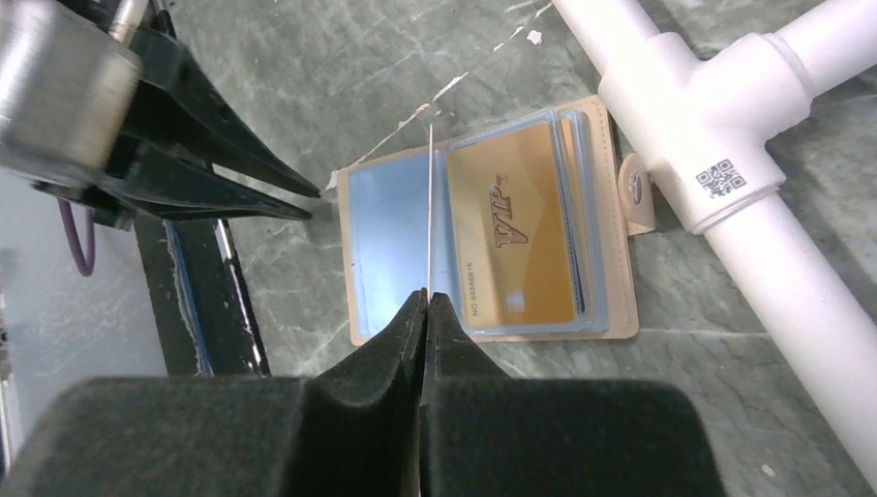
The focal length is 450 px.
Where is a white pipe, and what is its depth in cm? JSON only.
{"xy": [698, 111], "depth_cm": 14.7}
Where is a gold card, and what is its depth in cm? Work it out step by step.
Pixel: (510, 232)
Edge pixels: (495, 138), (521, 324)
Apparent span = √((521 − 495)² + (324 − 138)²) = 188 px
Physical span ≈ 8.5 cm
Depth = focal length × physical span / apparent span = 450 × 8.5 / 188 = 20.3 cm
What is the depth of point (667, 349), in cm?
17.9
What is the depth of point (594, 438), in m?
0.030
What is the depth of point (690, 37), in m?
0.178
